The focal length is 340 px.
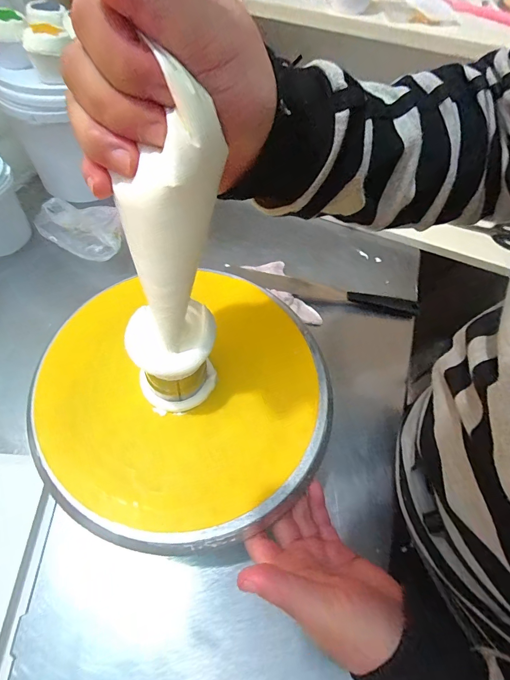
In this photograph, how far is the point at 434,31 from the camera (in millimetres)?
505

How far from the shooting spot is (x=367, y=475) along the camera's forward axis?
1.446 feet

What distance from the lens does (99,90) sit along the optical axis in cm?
12.7

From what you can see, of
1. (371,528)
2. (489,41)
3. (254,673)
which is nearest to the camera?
(254,673)

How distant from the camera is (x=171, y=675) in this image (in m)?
0.314

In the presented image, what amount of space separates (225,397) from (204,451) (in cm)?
5.4

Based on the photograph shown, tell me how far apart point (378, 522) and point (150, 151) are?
0.440 metres

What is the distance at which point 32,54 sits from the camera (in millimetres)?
411

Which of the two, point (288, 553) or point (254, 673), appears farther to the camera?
point (254, 673)

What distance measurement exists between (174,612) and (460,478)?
30.3 centimetres

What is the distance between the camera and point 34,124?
18.77 inches

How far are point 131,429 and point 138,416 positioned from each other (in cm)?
1.3

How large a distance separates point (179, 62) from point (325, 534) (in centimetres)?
33.2

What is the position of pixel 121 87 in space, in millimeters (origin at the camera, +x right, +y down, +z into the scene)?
(-55, -101, 127)

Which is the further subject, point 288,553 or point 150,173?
point 288,553

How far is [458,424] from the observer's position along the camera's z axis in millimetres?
286

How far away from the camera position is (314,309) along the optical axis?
22.12 inches

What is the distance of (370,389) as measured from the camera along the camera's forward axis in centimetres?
50.6

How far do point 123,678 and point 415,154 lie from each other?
499 millimetres

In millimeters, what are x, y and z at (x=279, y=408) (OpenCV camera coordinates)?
(18, 64, 325)

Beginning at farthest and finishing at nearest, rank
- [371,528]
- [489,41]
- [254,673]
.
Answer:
[489,41] > [371,528] > [254,673]

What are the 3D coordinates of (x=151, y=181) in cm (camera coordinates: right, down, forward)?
(-4.8, -7.1, 14.4)

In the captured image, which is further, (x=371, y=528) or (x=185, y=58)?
(x=371, y=528)
